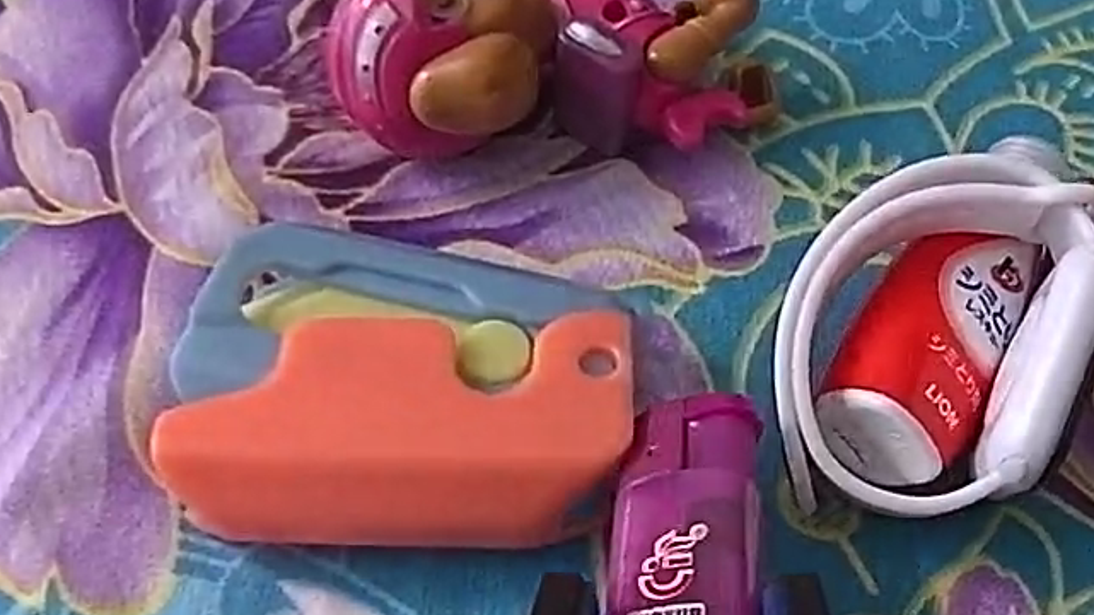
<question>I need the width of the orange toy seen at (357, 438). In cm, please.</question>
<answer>Around 3.3 cm.</answer>
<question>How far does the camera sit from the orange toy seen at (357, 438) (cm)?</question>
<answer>Around 14.0 cm.</answer>
